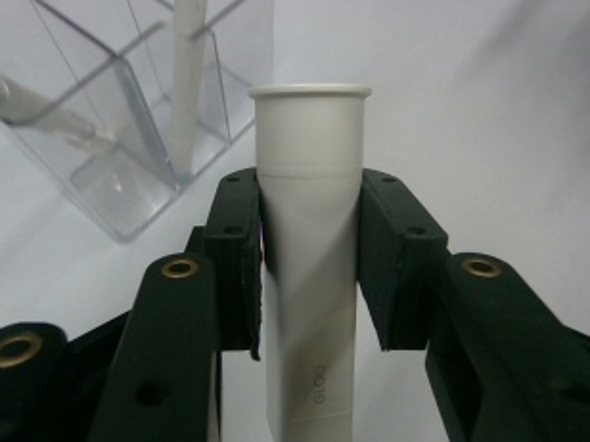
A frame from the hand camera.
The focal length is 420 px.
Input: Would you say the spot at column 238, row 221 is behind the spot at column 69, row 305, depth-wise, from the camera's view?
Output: no
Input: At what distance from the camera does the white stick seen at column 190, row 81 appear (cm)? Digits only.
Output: 17.6
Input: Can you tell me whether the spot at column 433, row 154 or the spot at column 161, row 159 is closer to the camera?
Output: spot at column 161, row 159
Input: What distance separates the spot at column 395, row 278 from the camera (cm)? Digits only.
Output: 7.1
